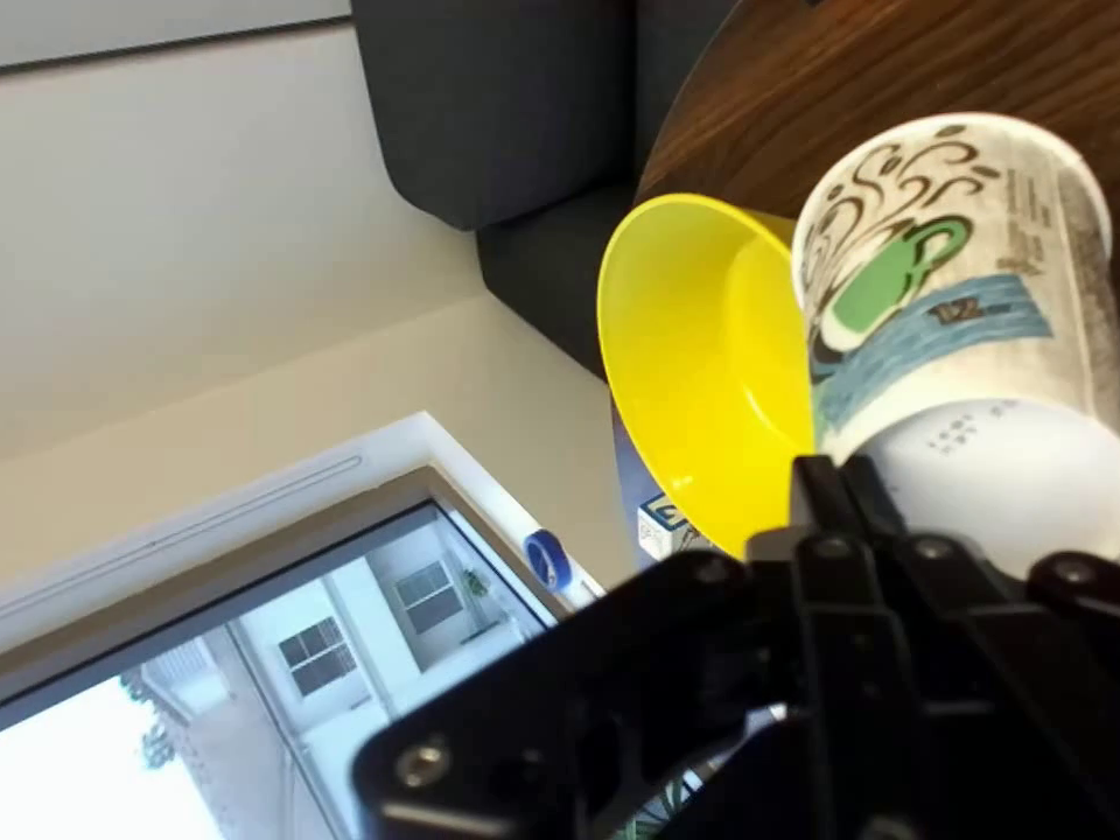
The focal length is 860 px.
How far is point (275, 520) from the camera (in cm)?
147.0
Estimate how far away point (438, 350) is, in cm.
169.8
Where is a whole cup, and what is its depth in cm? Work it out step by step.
Position in the image: (951, 235)
Edge pixels: (808, 372), (1118, 327)
Size in pixels = sqrt((1118 - 808)**2 + (372 - 327)**2) = 313 px
Physical size ~ 6.3 cm
Distance from the camera = focal length * physical size / size in pixels = 860 * 6.3 / 313 = 17.3 cm
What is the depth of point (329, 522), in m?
1.52
